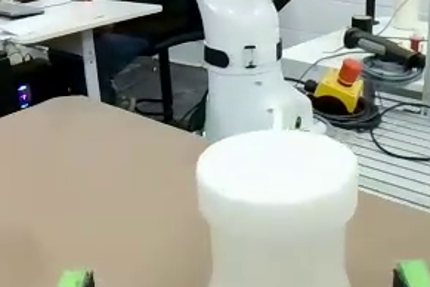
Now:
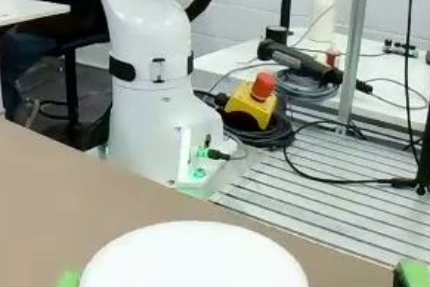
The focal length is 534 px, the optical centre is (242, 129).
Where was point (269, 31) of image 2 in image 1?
[355, 21]
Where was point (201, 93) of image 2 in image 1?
[291, 80]
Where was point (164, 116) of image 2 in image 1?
[257, 98]
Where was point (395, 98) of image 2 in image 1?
out of view
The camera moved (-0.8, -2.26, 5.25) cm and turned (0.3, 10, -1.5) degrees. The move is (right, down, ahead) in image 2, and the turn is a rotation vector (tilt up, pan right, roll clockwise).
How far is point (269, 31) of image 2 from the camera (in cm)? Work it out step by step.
Match in image 1: (355, 21)
Lens distortion: small
Without the rotation = (355, 21) rotated by (-0.3, -10, 1.5) degrees = (263, 28)
Parallax in x = 263 − 269 = -6 px, too small to triangulate
Estimated depth ≈ 125.5 cm
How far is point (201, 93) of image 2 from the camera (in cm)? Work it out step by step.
Match in image 1: (291, 80)
Lens distortion: small
Without the rotation = (291, 80) rotated by (-0.3, -10, 1.5) degrees = (199, 83)
Parallax in y = 83 − 93 = -10 px
Pixels from centre = 83 − 129 = -46 px
Depth = (focal length × move down − pixels from centre × move ahead) / parallax = (534 × (-2.26) − (-46) × 5.25) / (-10) = (-1206.84 − (-241.5)) / (-10) = -965.34 / (-10) = 96.5 cm
